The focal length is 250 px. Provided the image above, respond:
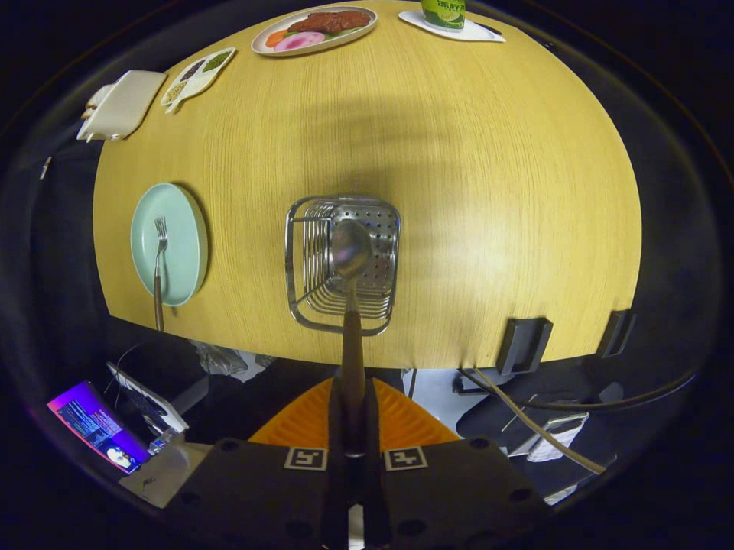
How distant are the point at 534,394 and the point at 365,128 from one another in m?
0.726

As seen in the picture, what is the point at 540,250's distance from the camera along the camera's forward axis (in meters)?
0.213

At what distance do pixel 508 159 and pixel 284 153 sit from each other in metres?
0.243

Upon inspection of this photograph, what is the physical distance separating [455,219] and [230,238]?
0.877ft

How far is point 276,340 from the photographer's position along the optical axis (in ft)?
1.029

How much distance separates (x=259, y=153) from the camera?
0.824ft

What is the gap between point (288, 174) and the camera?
0.252 metres

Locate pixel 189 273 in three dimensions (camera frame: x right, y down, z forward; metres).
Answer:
(-0.267, -0.005, 0.310)

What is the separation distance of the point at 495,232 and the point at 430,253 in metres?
0.071

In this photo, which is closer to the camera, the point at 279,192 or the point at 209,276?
the point at 279,192

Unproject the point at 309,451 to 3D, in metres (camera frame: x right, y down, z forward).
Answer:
(-0.018, 0.064, 0.059)

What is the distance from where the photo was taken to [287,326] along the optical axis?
0.996ft

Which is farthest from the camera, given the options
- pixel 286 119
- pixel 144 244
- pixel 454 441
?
pixel 144 244

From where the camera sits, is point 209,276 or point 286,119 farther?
point 209,276

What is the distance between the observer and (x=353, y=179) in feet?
0.782

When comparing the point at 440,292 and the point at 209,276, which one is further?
the point at 209,276

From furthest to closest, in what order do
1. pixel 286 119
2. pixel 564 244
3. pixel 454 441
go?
1. pixel 286 119
2. pixel 564 244
3. pixel 454 441

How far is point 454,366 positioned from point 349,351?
181 mm

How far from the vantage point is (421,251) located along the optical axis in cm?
23.9

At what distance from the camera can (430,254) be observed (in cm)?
23.8

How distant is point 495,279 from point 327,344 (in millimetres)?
213

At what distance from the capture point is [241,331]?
324mm

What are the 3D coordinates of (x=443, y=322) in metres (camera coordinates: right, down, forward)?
(0.081, 0.057, 0.250)
